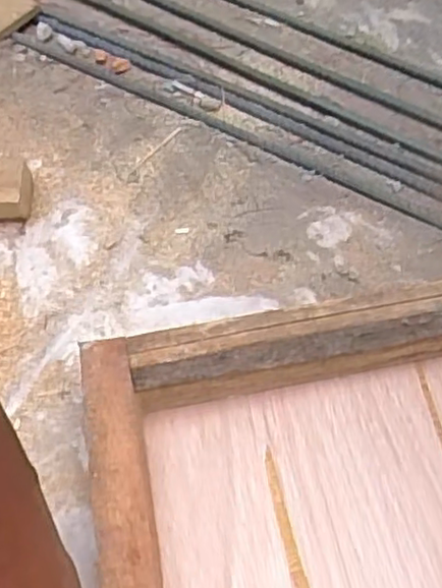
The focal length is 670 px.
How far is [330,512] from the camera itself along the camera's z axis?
0.49 m

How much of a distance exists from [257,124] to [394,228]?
0.607 ft

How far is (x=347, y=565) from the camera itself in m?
0.47

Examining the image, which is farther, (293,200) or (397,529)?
(293,200)

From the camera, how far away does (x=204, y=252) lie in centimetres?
62.7

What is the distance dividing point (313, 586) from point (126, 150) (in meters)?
0.44

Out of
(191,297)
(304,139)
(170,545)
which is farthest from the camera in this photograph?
(304,139)

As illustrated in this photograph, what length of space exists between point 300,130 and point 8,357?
1.204ft

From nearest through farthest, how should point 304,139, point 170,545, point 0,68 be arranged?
1. point 170,545
2. point 304,139
3. point 0,68

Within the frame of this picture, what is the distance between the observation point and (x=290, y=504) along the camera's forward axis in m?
0.50

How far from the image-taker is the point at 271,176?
0.67 metres

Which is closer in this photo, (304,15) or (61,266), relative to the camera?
(61,266)

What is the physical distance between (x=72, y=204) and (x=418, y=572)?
1.443ft

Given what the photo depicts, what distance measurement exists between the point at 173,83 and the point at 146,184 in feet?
0.48

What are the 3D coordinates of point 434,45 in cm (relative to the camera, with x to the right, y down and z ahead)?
(25.1, -29.3, 77.0)

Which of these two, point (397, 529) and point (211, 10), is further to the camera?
point (211, 10)

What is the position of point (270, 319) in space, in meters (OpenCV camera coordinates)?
(0.037, 0.019, 0.508)

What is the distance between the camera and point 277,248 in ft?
2.06

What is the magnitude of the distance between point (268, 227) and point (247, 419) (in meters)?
0.20

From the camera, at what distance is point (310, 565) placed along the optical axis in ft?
1.57

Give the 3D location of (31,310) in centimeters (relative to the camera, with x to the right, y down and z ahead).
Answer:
(-16.9, 1.4, 60.2)

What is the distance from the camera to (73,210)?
0.66 m

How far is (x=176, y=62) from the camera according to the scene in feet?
2.48
